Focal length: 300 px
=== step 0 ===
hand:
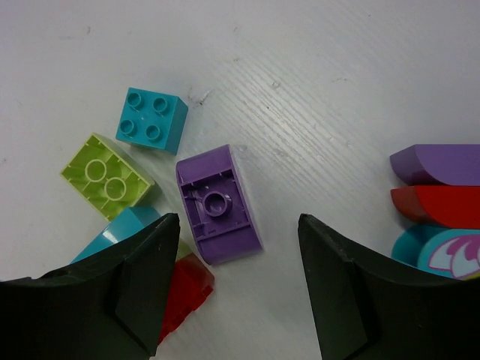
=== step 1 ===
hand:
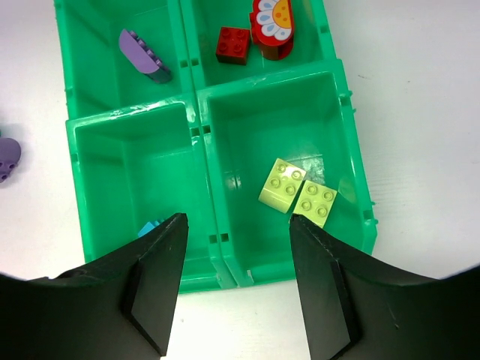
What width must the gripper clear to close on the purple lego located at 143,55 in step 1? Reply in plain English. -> About 1 in across.
